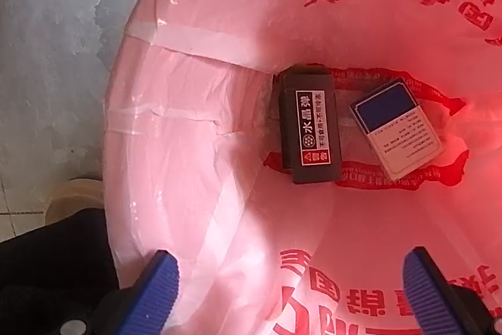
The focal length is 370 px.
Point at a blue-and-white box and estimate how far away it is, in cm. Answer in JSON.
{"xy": [397, 130], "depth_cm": 34.1}
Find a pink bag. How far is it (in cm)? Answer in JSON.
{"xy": [204, 27], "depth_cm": 12.4}
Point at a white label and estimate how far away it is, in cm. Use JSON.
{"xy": [310, 125], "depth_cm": 33.2}
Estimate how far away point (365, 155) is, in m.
0.36
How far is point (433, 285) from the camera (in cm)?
9.2
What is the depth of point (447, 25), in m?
0.24
